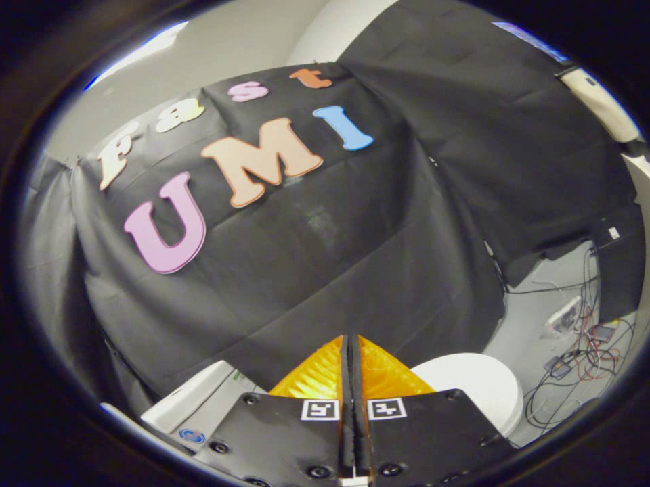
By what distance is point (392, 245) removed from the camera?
739 mm

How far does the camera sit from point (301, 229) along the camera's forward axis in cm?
67.3

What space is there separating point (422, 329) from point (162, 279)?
2.975 feet

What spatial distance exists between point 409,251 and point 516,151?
0.667 m

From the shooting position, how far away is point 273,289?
624 millimetres

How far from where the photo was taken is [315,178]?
2.329 ft

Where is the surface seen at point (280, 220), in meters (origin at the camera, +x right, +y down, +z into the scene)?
(-0.135, -0.079, 0.663)

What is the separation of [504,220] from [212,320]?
1.178 metres

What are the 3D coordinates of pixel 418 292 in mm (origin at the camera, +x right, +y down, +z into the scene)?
(329, 200, 722)

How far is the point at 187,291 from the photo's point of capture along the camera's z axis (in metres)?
0.560

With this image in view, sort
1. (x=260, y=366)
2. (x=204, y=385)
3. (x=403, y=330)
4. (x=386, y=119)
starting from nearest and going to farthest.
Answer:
(x=204, y=385), (x=260, y=366), (x=403, y=330), (x=386, y=119)

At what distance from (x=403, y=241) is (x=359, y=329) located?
380 millimetres

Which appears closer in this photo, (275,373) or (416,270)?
(275,373)

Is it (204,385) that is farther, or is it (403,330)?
(403,330)

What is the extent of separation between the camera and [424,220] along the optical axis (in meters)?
0.786

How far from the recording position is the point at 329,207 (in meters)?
0.705

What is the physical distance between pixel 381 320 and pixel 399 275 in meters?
0.189

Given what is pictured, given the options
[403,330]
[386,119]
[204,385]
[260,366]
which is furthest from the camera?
[386,119]

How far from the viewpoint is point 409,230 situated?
76.9 cm

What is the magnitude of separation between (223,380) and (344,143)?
92.5cm

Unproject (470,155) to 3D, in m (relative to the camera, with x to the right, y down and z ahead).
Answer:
(0.585, -0.431, 0.709)

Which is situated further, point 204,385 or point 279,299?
point 279,299

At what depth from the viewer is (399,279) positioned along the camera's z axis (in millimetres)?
717
